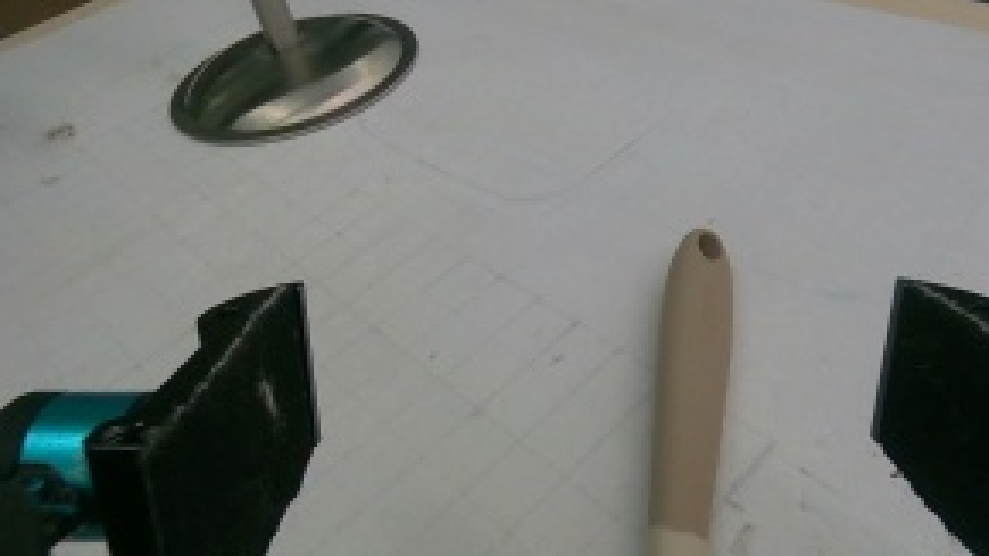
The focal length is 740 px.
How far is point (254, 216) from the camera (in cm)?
33.8
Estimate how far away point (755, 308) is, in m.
0.252
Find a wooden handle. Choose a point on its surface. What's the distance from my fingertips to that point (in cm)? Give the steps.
Where the fingertips would meet: pixel (576, 339), depth ≈ 11.2 cm
Wooden handle: pixel (697, 332), depth ≈ 22.3 cm
Ahead = object depth - fingertip depth = 22.3 - 11.2 = 11.1 cm
Right of the fingertips ≈ 4.5 cm
Down from the fingertips ≈ 0.5 cm
Total distance = √(ahead² + right² + down²) = √(11.1² + 4.5² + 0.5²) = 12.0 cm
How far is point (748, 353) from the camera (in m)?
0.239
